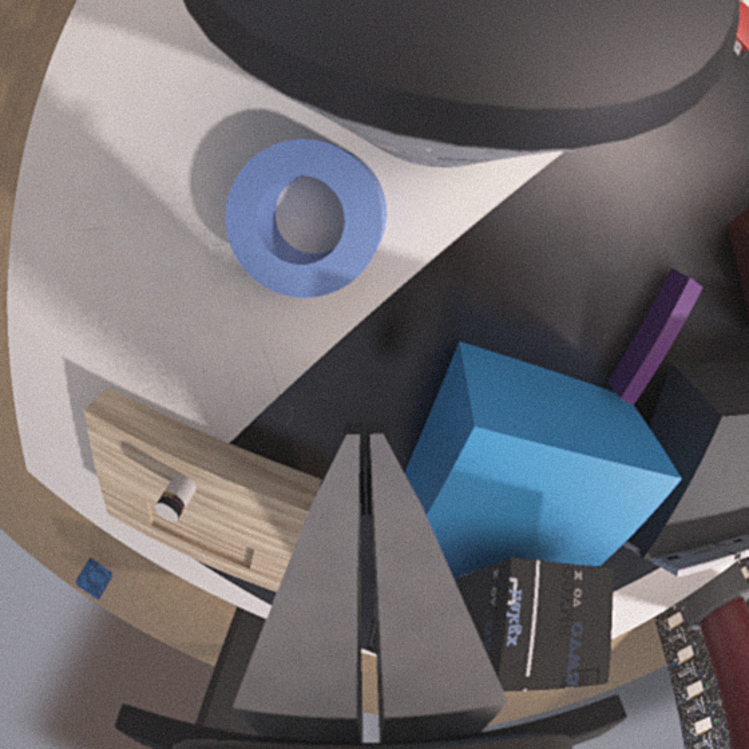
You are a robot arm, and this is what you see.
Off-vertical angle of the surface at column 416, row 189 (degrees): 90 degrees
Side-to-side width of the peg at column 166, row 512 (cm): 1.5 cm
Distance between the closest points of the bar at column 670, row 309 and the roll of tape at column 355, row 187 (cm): 12.0 cm
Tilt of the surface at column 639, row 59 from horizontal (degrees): 0 degrees
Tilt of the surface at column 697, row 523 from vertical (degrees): 90 degrees
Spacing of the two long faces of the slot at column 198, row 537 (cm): 3.0 cm
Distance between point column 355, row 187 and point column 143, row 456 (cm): 17.8 cm
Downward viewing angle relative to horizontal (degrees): 59 degrees
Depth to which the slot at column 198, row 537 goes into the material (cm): 0.4 cm
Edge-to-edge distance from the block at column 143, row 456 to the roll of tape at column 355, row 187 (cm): 10.5 cm
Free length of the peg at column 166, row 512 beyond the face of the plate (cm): 2.3 cm
